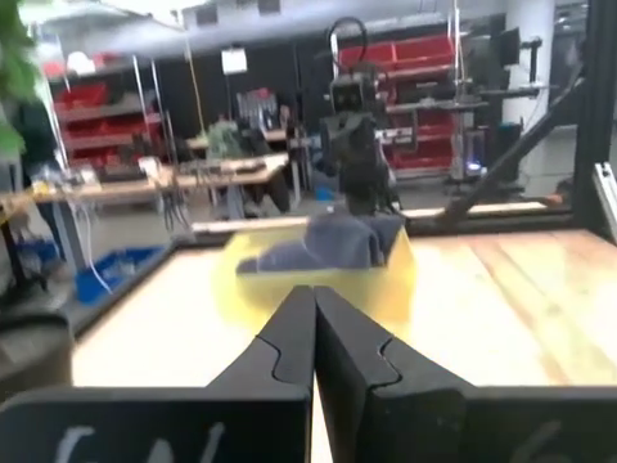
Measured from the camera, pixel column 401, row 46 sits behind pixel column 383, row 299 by 431 centimeters.
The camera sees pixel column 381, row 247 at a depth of 52 centimeters.
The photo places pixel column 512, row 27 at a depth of 431 centimeters.
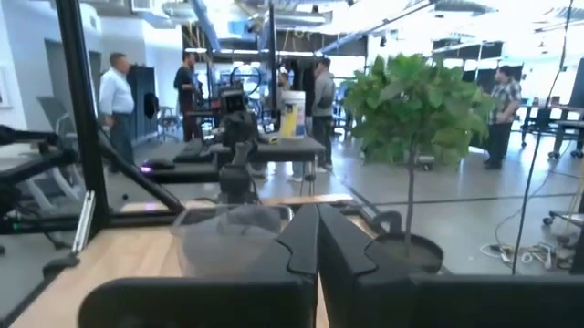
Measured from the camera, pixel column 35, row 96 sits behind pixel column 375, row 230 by 198 centimeters.
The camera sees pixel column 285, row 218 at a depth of 66 centimeters.
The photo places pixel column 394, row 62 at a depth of 42 centimeters.
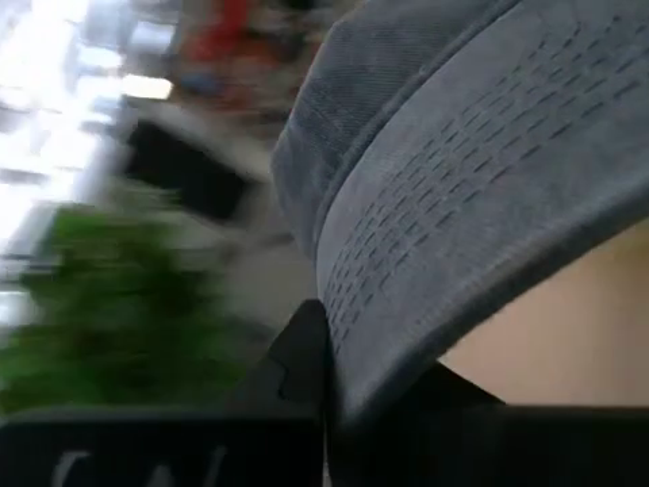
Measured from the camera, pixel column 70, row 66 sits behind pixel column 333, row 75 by 283 centimeters.
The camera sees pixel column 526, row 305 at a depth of 47 centimeters.
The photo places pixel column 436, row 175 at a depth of 8 centimeters.
